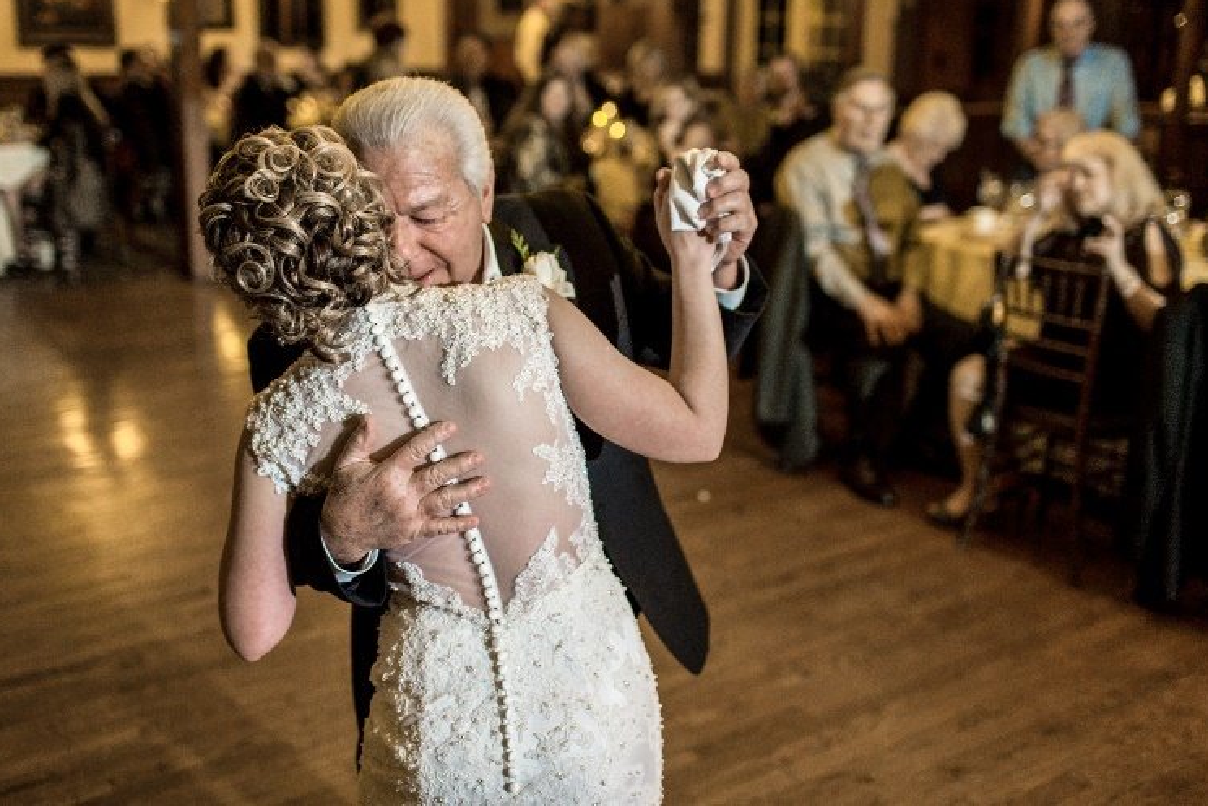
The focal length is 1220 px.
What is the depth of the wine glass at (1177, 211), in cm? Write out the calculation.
Endpoints: (1177, 188), (1179, 239)
Actual size: about 17.3 cm
Size in the image = sqrt((1179 - 1177)^2 + (239 - 188)^2) = 51 px
Distance = focal length * actual size / size in the image = 1220 * 17.3 / 51 = 413.8 cm
